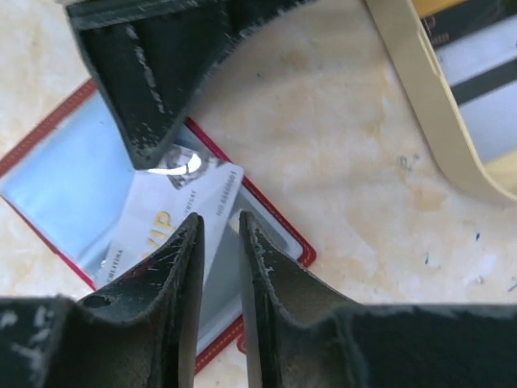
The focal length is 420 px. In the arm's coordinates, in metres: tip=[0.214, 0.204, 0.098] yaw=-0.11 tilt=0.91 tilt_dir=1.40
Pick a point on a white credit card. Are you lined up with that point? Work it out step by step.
White credit card: pixel (191, 184)
Spot straight below the gripper: (211, 208)
Error right in the image ~ -0.011 m
Error up in the image ~ 0.013 m
Image right, in the arm's axes = (cos(yaw), sin(yaw)) = (cos(-0.11), sin(-0.11)) = (0.994, -0.110)
Image up, in the arm's axes = (-sin(yaw), cos(yaw)) = (0.110, 0.994)
Move = error right * image right + error up * image up = -0.011 * (0.994, -0.110) + 0.013 * (0.110, 0.994) = (-0.010, 0.014) m
New position = tip + move = (0.214, 0.204) + (-0.010, 0.014) = (0.204, 0.218) m
Length of the move = sqrt((-0.010)**2 + 0.014**2) = 0.017 m
Lined up (within 0.02 m)? 0.017 < 0.02, so yes
